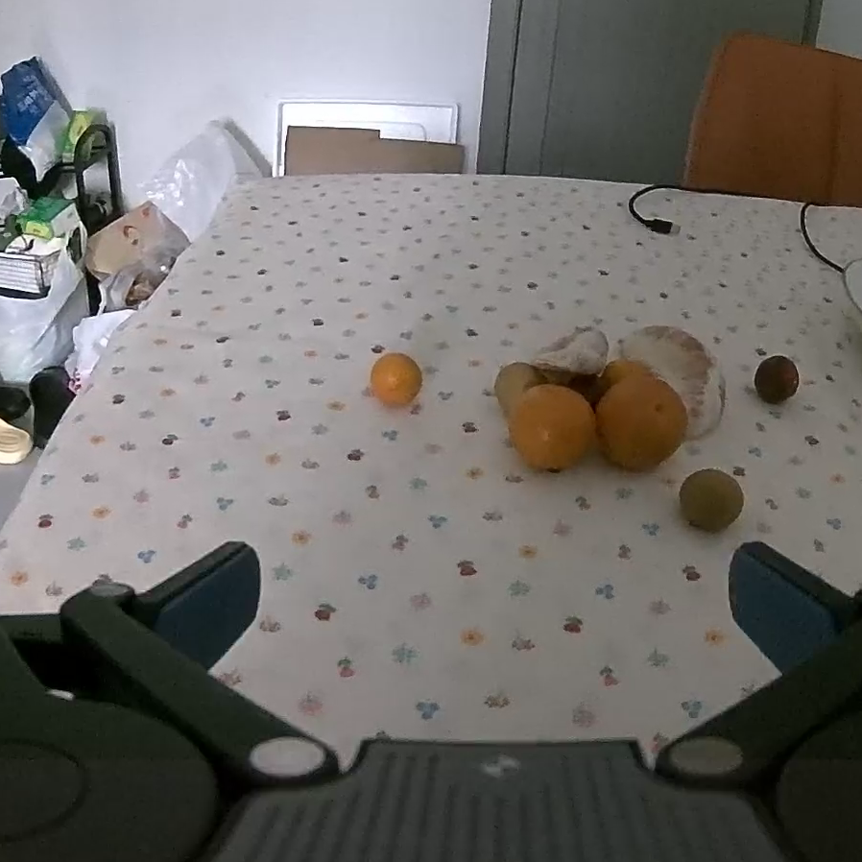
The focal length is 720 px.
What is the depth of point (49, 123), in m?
1.43
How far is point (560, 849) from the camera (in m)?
0.05
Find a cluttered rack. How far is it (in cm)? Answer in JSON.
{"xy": [8, 200], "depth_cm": 150.7}
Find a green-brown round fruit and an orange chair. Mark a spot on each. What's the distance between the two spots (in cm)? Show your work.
Green-brown round fruit: at (710, 499), depth: about 28.4 cm
Orange chair: at (833, 123), depth: about 84.1 cm
Gap across the image: about 53.2 cm
Depth gap = 84.1 - 28.4 = 55.7 cm
Total distance = sqrt(gap across the image^2 + depth gap^2) = sqrt(53.2^2 + 55.7^2) = 77.0 cm
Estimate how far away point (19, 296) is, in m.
1.37
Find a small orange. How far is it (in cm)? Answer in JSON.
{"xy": [396, 377], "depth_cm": 33.4}
